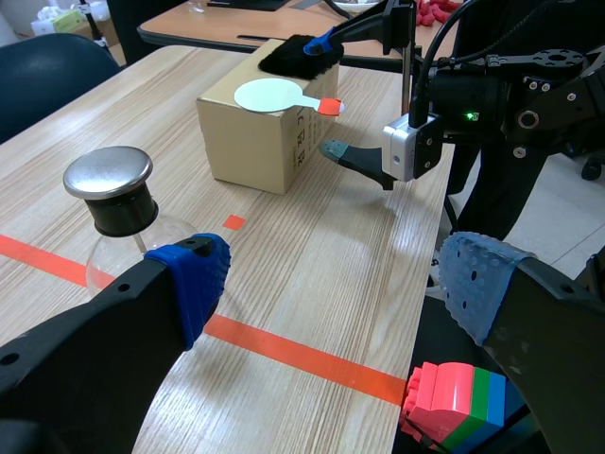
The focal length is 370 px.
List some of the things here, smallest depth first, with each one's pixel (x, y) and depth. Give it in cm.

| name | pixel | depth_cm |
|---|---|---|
| colorful toy block | [458, 406] | 22.6 |
| white paddle | [261, 95] | 37.8 |
| cardboard box | [267, 152] | 39.0 |
| black fluffy brush | [289, 59] | 41.5 |
| dark blue chair | [39, 76] | 58.8 |
| cardboard box | [106, 27] | 174.7 |

